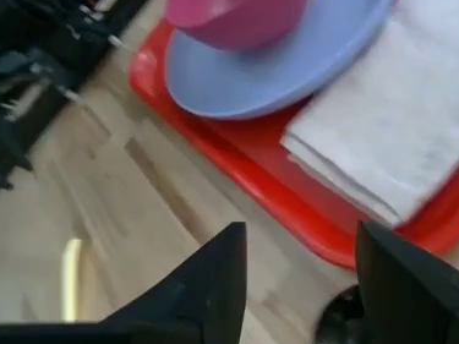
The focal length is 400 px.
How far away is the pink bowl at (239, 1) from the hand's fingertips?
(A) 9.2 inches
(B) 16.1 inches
A
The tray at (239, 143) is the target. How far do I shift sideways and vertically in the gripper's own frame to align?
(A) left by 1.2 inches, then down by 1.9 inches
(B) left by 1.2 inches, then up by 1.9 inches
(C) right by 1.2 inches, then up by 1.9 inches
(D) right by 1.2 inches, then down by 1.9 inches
A
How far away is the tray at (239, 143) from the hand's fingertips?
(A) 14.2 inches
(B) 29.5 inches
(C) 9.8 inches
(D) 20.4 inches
C
